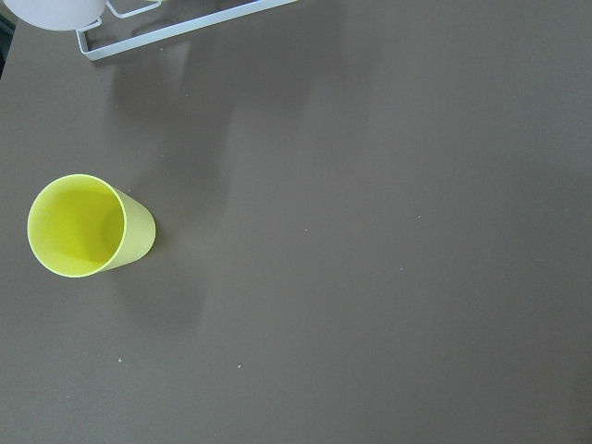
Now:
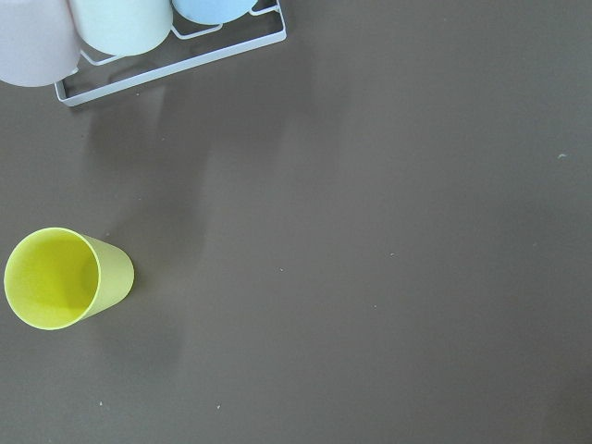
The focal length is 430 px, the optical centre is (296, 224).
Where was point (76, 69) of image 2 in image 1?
[99, 21]
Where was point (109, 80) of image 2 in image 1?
[132, 34]
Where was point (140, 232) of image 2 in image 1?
[162, 189]
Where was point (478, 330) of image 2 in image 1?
[505, 295]
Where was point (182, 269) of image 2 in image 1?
[204, 227]
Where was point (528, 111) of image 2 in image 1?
[562, 73]
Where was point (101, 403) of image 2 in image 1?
[120, 360]
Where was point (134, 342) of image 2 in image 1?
[154, 299]
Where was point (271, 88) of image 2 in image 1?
[298, 45]
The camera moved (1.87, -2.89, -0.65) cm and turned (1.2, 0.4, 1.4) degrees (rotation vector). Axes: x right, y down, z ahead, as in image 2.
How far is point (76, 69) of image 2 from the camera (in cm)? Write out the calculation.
Same point in image 1: (99, 21)
Lens distortion: small
Corrected for the turn = (99, 21) rotated by (-1.2, -0.4, -1.4) degrees = (92, 36)
Disparity in y = 36 - 69 = -33 px
Pixels from centre = 36 - 224 = -188 px
Depth = (focal length · move down - pixels from centre · move ahead) / disparity = (430 · (-2.89) - (-188) · (-0.65)) / (-33) = (-1242.7 - 122.2) / (-33) = -1364.9 / (-33) = 41.4 cm
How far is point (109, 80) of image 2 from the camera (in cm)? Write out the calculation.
Same point in image 1: (132, 34)
Lens distortion: small
Corrected for the turn = (132, 34) rotated by (-1.2, -0.4, -1.4) degrees = (126, 48)
Disparity in y = 48 - 80 = -32 px
Pixels from centre = 48 - 224 = -176 px
Depth = (focal length · move down - pixels from centre · move ahead) / disparity = (430 · (-2.89) - (-176) · (-0.65)) / (-32) = (-1242.7 - 114.4) / (-32) = -1357.1 / (-32) = 42.4 cm
